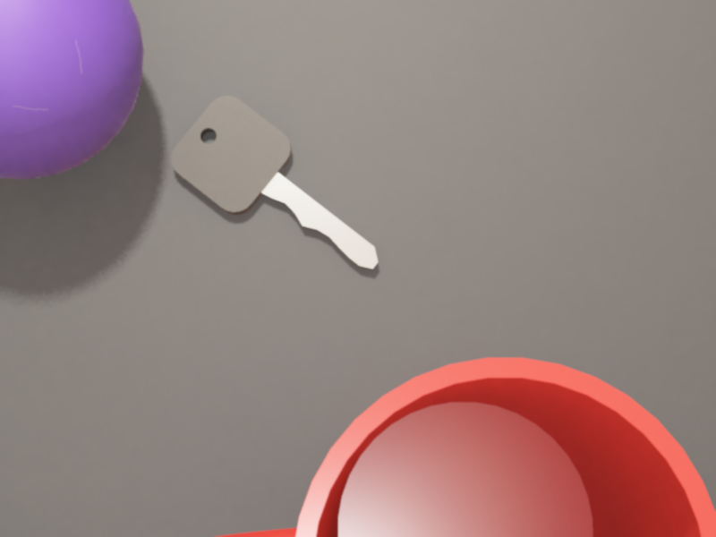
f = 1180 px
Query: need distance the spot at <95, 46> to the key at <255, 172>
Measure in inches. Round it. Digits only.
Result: 2
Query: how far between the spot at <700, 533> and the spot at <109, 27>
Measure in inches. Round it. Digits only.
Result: 6
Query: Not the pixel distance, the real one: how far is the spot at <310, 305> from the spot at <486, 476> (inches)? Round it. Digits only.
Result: 2
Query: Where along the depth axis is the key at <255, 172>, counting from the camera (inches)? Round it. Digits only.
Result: 11
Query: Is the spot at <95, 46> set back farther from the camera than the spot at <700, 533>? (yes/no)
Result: yes
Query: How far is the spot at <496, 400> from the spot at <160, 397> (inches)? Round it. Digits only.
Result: 3
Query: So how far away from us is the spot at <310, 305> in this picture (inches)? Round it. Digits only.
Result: 11
